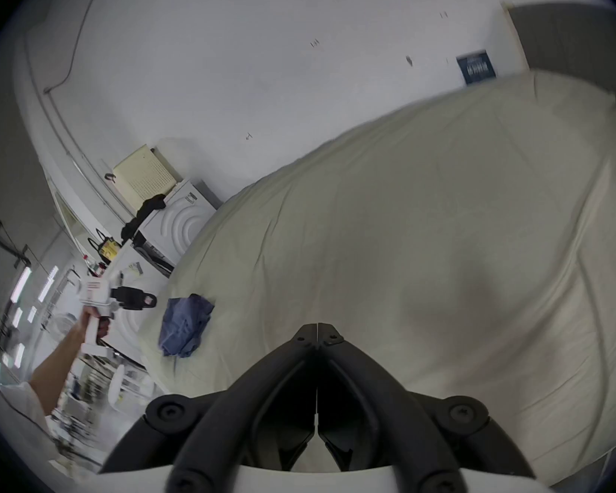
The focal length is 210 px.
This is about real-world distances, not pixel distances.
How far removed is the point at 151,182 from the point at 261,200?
112.7 centimetres

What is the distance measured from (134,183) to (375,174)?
163.5 centimetres

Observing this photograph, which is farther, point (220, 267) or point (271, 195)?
point (271, 195)

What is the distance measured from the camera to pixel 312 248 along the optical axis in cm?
43.4

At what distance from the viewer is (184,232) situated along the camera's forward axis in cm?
129.2

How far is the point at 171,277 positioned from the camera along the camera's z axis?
1.027 metres

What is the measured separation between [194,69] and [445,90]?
4.529 feet

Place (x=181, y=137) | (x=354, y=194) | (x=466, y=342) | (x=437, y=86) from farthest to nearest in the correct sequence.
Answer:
(x=181, y=137)
(x=437, y=86)
(x=354, y=194)
(x=466, y=342)

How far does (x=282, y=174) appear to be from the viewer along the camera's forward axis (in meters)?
0.971

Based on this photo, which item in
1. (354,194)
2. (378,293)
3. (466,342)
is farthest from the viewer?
(354,194)

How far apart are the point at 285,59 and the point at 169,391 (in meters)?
1.344

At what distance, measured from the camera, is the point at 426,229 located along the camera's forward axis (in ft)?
0.948

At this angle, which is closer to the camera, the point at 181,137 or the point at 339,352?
the point at 339,352

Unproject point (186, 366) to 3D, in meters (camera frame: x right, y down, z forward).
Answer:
(-0.297, 0.292, 0.410)

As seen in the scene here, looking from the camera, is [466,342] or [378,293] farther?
[378,293]

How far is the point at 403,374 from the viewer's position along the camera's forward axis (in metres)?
0.187

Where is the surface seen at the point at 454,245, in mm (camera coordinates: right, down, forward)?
(198, 0, 243)

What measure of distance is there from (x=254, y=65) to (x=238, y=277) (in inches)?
41.27

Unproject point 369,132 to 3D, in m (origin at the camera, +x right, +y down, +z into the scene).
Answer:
(0.232, -0.432, 0.705)

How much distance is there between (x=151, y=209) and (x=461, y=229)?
1.537m

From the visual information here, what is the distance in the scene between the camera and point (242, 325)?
0.400 m

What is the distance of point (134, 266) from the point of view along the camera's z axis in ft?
3.179

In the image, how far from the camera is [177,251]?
1.221 metres
